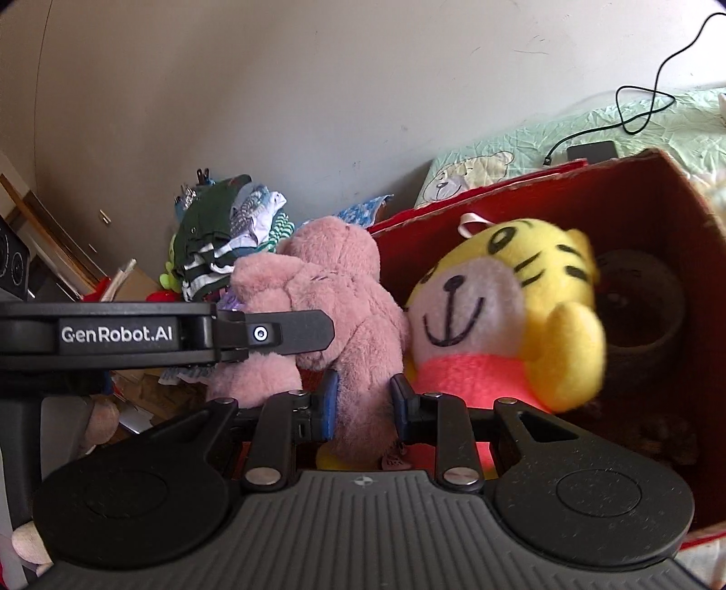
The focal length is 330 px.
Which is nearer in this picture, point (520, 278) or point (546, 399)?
point (546, 399)

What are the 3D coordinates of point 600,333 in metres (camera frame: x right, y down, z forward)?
(0.089, 0.015, 0.105)

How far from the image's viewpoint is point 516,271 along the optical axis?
5.60 inches

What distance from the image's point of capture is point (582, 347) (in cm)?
10.4

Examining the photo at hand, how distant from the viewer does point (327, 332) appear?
13.5 cm

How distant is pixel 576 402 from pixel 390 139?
613 millimetres

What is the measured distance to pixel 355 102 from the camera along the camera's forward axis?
1.882 ft

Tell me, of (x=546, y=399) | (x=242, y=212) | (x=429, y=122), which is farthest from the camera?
(x=242, y=212)

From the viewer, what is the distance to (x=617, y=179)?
0.146 metres

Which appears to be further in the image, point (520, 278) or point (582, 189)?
point (582, 189)

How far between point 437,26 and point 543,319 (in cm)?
53.0

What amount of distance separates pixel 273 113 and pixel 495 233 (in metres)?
0.649

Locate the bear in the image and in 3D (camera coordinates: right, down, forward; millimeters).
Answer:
(336, 290), at (-13, -2, 149)

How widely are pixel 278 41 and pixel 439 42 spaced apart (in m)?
0.303

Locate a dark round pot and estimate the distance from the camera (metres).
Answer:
[644,309], 0.167 metres

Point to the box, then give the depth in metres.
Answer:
(644, 191), 0.141 metres

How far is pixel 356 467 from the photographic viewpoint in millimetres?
125

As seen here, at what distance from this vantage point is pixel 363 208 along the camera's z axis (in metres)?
0.635

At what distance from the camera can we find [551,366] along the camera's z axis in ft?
0.378

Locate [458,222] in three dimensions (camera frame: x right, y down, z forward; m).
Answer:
(0.060, -0.047, 0.209)
